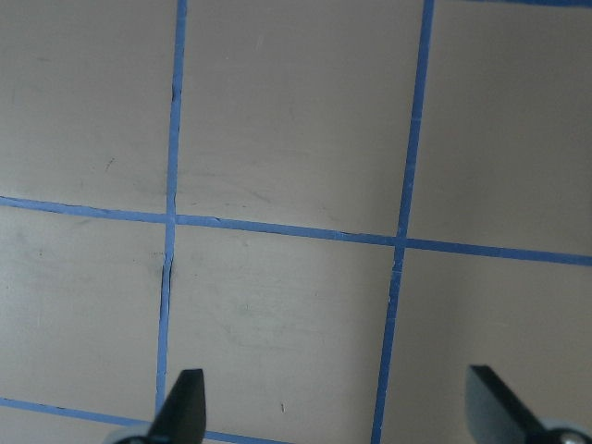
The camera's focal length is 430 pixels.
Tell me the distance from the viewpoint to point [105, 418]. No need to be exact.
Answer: 49 cm
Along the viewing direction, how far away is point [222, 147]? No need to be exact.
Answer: 44 cm
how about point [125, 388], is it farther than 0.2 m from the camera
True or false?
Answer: true
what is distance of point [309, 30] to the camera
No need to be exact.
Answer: 42 cm
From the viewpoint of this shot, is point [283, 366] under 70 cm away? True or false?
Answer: true
